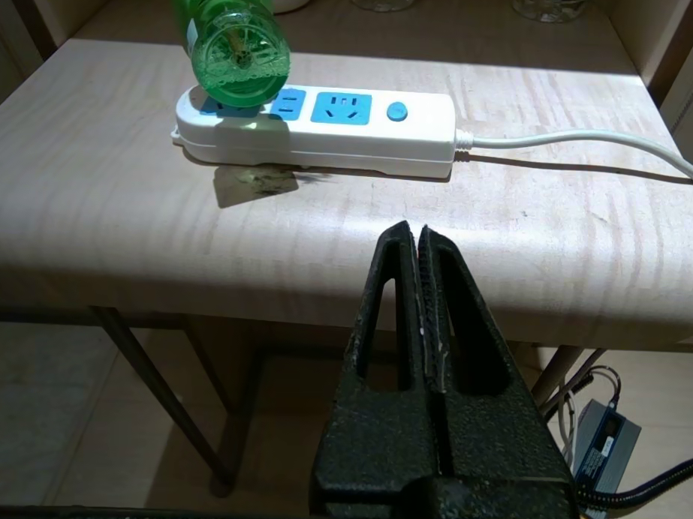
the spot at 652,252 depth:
27.0 cm.
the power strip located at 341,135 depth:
28.9 cm.
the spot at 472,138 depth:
31.2 cm.
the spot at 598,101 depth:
35.4 cm.
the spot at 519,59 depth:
39.2 cm.
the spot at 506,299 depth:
27.7 cm.
